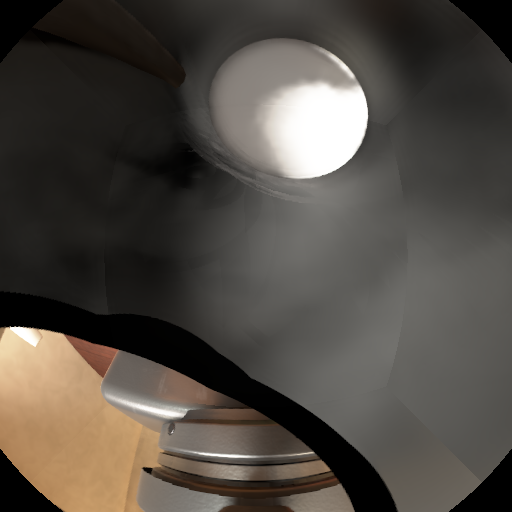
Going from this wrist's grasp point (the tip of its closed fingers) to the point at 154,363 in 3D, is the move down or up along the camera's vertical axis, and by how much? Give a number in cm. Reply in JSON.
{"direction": "down", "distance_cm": 3.3}

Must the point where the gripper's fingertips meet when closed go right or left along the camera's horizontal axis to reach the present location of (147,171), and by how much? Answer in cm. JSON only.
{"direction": "left", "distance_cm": 2.3}

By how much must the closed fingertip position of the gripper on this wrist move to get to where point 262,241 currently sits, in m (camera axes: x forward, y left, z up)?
(-0.125, -0.002, 0.006)

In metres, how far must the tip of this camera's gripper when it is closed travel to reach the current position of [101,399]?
5.034

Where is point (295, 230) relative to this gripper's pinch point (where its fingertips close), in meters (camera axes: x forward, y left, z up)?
(-0.114, -0.011, 0.010)

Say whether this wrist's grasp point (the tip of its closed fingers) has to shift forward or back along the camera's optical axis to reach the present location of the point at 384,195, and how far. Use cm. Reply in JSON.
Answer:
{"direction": "back", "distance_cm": 8.5}

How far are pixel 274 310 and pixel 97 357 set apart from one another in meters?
3.869

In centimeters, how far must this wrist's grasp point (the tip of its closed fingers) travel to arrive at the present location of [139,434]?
641.8

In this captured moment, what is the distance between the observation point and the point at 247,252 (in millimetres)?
33

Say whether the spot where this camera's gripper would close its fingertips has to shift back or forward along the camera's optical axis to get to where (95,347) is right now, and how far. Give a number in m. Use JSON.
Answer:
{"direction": "forward", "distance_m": 1.853}

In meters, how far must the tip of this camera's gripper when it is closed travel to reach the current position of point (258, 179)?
0.085

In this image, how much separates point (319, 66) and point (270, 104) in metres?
0.068

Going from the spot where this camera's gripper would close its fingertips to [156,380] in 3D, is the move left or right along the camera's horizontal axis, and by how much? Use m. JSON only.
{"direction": "left", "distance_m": 0.031}

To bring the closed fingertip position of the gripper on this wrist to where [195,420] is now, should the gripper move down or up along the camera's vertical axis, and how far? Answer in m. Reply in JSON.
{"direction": "down", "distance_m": 0.037}

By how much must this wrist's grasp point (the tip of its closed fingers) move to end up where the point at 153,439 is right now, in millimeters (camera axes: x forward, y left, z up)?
(2748, 2717, -4860)

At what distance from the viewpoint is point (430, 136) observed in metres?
0.066

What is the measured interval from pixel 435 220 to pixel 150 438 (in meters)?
6.356

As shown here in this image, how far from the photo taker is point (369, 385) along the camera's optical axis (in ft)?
0.057

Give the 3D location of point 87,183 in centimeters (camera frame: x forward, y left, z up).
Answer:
(2.0, 2.6, 1.1)

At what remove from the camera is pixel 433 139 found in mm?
64
